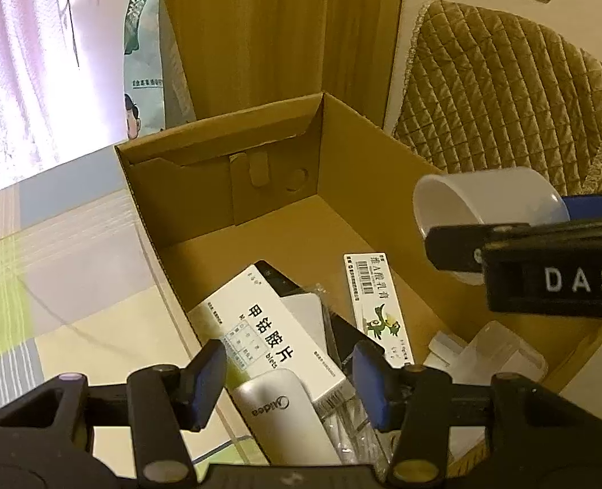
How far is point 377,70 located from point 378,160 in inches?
21.70

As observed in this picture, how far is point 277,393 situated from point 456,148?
2.021ft

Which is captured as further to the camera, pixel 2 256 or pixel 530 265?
pixel 2 256

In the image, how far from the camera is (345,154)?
1.336 feet

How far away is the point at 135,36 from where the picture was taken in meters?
0.366

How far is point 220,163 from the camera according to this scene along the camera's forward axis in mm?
386

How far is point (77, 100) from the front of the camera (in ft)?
3.951

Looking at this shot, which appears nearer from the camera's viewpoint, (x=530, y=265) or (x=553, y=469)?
(x=553, y=469)

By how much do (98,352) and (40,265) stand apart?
0.141 meters

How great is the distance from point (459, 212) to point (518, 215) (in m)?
0.027

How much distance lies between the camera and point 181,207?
15.56 inches

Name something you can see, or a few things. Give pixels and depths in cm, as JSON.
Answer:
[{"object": "white medicine carton", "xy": [270, 332], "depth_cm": 26.7}, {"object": "cardboard box", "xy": [359, 155], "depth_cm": 39.1}, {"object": "checked tablecloth", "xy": [16, 292], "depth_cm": 36.2}, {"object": "narrow labelled strip", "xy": [377, 306], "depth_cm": 34.1}, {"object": "white Midea remote", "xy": [285, 421], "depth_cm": 22.8}]

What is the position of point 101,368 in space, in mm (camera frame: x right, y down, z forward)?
(-164, 103, 315)

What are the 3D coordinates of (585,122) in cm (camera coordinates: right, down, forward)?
(40.9, -17.4, 49.6)

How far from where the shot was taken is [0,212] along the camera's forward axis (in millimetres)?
449

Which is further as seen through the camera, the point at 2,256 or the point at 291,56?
the point at 291,56

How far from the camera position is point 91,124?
1.279 metres

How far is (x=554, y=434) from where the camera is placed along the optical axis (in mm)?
62
